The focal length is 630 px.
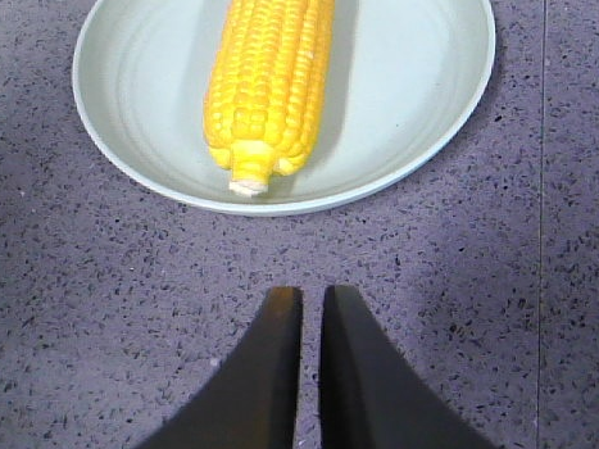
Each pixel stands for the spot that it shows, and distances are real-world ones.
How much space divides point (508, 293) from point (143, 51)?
20.7 centimetres

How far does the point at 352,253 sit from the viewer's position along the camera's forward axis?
0.835ft

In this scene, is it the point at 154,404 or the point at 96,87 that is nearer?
the point at 154,404

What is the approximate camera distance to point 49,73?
33.1cm

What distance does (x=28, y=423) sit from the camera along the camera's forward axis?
24.0 centimetres

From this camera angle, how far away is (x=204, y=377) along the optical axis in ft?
0.798

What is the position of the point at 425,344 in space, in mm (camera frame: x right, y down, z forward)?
(46, 43, 234)

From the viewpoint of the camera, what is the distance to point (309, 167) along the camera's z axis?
0.915 feet

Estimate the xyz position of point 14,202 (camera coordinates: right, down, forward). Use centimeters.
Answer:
(-12.8, -1.0, 29.2)

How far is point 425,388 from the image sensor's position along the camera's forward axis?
85mm

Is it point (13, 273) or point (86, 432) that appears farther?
point (13, 273)

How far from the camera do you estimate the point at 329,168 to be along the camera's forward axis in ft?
0.912

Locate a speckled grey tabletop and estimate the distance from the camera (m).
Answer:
[59, 299], 0.263 m

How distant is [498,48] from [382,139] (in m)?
0.079

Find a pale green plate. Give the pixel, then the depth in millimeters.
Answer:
(429, 42), 297 millimeters

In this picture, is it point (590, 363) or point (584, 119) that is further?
point (584, 119)

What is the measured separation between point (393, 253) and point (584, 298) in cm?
7.1

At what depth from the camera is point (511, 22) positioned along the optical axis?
1.007 ft

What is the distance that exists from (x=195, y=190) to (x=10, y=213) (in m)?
0.087
